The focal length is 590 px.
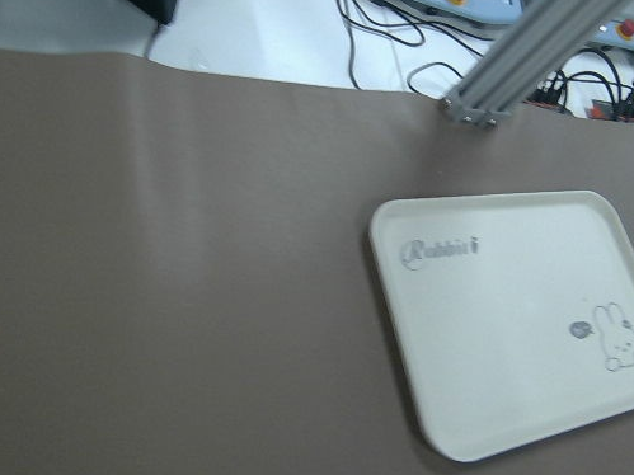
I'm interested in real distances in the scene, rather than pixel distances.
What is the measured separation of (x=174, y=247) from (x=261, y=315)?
0.261 feet

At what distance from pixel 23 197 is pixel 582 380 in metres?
0.476

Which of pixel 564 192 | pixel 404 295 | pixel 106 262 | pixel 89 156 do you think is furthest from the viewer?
pixel 564 192

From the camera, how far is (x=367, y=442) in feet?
1.387

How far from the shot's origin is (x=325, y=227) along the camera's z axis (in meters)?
0.487

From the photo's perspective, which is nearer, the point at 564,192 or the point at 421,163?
the point at 421,163

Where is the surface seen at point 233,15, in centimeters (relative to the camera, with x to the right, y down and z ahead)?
(-9.8, -25.9, 69.5)

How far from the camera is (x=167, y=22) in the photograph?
0.639 metres

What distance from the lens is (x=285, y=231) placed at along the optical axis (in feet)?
1.545

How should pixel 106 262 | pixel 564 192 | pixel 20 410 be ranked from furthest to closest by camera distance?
pixel 564 192, pixel 106 262, pixel 20 410

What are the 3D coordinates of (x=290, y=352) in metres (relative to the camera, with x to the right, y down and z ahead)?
(-0.019, 0.083, 0.430)

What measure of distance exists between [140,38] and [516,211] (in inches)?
16.84

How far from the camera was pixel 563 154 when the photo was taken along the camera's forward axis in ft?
2.127

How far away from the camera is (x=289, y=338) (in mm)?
434

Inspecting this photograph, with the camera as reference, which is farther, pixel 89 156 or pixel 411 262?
pixel 411 262

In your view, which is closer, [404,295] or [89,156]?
[89,156]

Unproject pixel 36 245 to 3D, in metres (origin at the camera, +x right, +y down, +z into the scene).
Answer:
(-0.184, 0.005, 0.396)

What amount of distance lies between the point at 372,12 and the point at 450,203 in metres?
0.372

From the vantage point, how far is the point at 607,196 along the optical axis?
2.125ft

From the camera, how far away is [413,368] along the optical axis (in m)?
0.453

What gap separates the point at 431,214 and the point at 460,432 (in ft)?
0.624

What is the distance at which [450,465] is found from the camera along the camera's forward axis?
439 mm

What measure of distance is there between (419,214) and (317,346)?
0.535 feet
